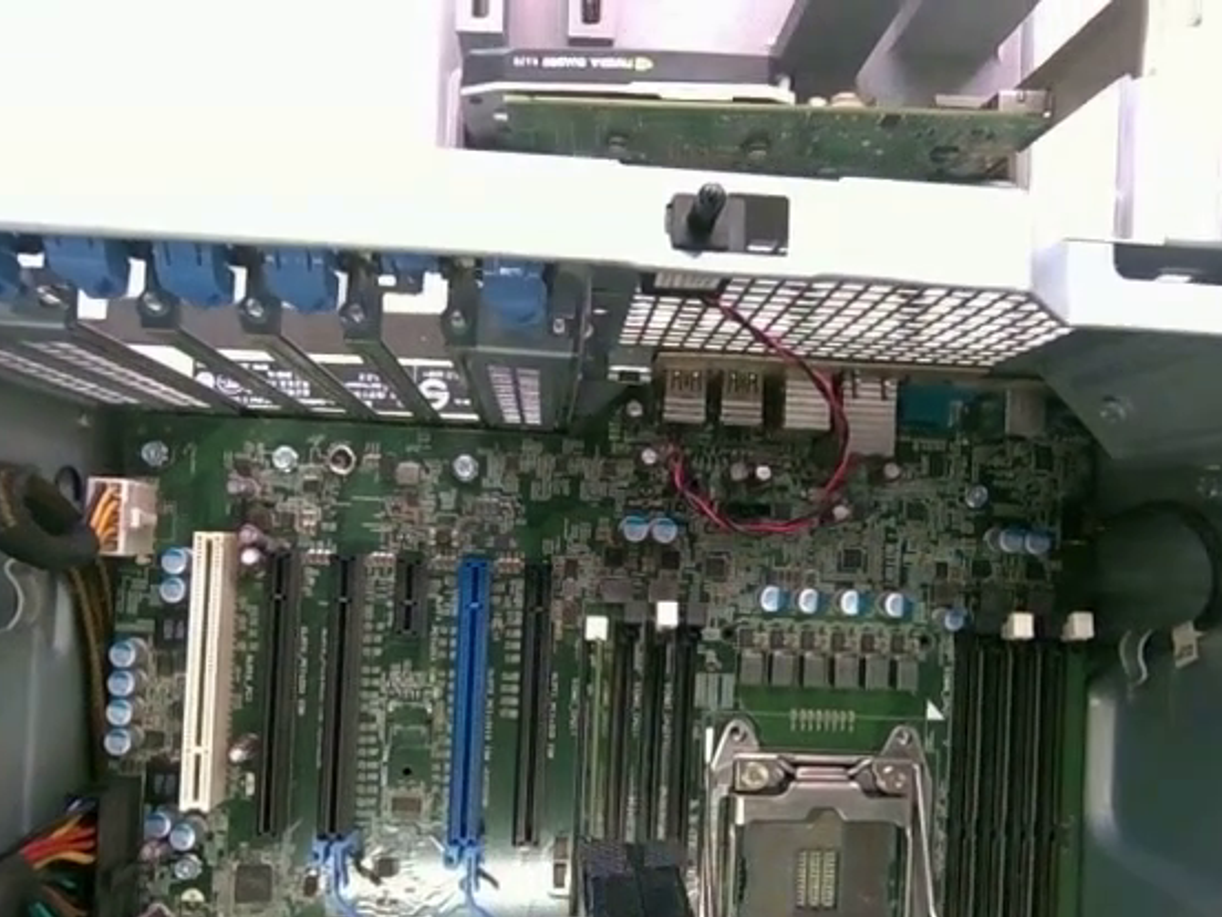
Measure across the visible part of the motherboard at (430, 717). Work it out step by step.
Physical size ≈ 27.6 cm
Endpoints: (113, 730), (958, 697)
Size in the image = √((958 − 113)² + (730 − 697)²) = 846 px
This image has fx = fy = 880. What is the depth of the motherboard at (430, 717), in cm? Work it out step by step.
Distance from the camera = focal length × physical size ÷ size in the image = 880 × 27.6 ÷ 846 = 28.7 cm
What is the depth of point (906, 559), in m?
0.295
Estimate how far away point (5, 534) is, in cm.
21.8
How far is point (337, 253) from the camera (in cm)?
17.3
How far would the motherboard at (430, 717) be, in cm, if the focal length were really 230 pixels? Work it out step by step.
Distance from the camera = focal length × physical size ÷ size in the image = 230 × 27.6 ÷ 846 = 7.5 cm
